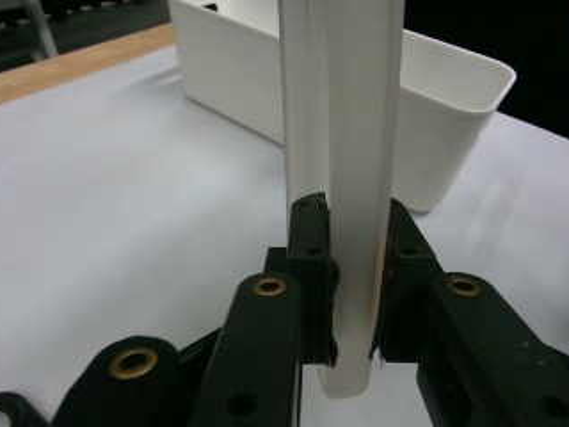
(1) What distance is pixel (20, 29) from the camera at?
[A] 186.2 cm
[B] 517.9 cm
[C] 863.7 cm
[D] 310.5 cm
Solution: A
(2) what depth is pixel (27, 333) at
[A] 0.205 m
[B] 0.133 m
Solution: A
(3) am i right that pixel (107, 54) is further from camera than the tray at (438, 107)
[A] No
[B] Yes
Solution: B
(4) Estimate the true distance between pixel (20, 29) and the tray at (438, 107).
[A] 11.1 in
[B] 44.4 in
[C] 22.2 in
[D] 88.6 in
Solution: D
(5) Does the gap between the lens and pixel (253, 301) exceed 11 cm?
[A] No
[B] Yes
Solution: A
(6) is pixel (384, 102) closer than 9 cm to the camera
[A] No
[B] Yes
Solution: B
